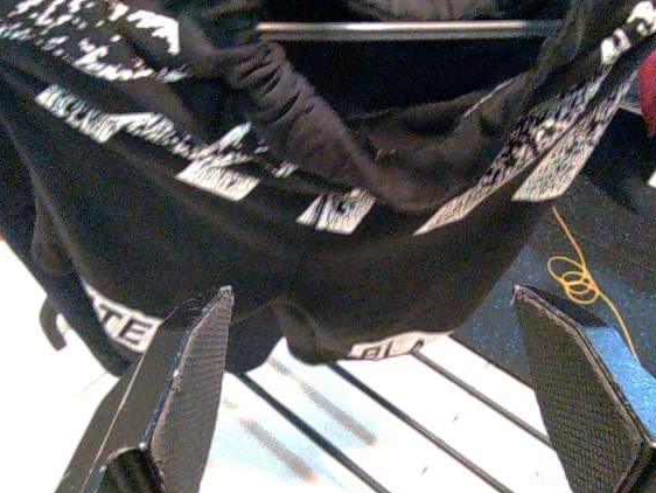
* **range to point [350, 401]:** 82 centimetres
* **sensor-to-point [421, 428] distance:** 79 centimetres
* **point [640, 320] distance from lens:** 91 centimetres
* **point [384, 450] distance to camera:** 77 centimetres
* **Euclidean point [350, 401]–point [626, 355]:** 78 centimetres
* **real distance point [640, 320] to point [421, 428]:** 49 centimetres
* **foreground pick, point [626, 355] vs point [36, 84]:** point [626, 355]
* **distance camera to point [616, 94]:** 24 centimetres
